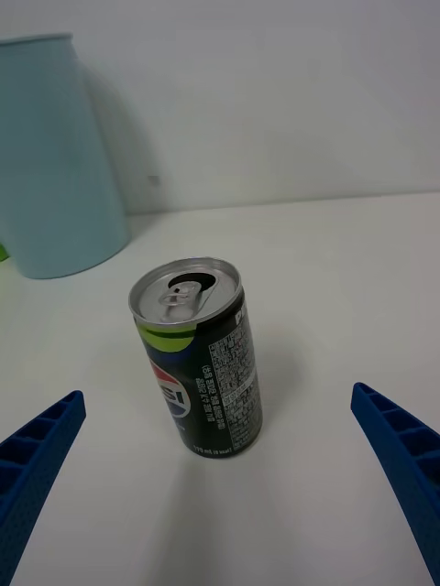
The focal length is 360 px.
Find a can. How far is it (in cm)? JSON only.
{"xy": [201, 357], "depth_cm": 15.7}
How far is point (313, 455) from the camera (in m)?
0.196
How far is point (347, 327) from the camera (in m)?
0.272
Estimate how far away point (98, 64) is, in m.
0.430
